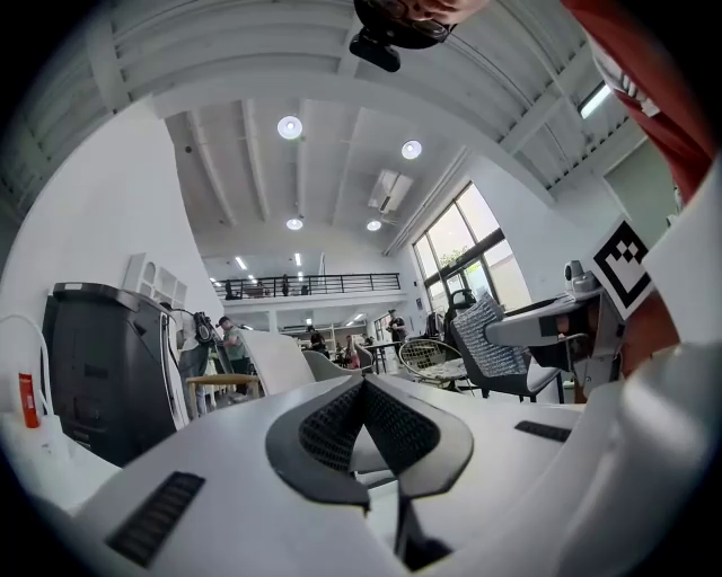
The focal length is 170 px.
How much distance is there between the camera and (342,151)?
403.1 centimetres

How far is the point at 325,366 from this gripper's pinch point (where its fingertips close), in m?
0.963

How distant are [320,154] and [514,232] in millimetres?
5255

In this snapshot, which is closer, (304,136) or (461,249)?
(304,136)

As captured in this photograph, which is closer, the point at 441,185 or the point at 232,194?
the point at 441,185

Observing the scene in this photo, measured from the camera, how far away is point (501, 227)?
2993mm

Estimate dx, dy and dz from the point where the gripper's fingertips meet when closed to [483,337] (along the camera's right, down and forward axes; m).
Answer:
(0.136, -0.001, 0.063)

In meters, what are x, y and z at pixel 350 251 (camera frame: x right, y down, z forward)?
(-0.403, -1.616, 6.632)

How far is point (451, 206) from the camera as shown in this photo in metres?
4.501

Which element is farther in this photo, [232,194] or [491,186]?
[232,194]

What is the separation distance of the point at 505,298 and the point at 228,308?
7878 mm

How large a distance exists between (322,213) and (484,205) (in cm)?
527.7

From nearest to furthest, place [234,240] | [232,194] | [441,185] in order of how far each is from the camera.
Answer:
[441,185]
[232,194]
[234,240]

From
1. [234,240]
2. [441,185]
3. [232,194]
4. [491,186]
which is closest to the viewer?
[491,186]

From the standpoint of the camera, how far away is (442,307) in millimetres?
5450

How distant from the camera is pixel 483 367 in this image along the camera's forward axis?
0.572ft

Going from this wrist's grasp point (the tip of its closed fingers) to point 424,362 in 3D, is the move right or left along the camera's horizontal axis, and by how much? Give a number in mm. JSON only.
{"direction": "right", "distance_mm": 581}

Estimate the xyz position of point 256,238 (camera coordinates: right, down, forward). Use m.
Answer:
(-3.904, -2.053, 5.713)

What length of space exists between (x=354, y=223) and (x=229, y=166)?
478.4cm

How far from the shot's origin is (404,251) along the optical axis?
654.4 centimetres

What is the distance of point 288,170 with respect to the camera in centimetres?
442.1

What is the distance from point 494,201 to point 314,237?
5839 millimetres

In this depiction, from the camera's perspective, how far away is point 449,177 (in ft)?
12.333

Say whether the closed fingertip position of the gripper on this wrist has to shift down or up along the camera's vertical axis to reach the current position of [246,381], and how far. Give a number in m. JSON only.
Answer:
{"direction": "down", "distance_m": 0.394}

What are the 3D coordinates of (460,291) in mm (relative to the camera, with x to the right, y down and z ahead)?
(903, -13, 1414)

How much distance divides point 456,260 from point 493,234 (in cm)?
136.1

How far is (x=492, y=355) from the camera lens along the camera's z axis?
16.2 cm
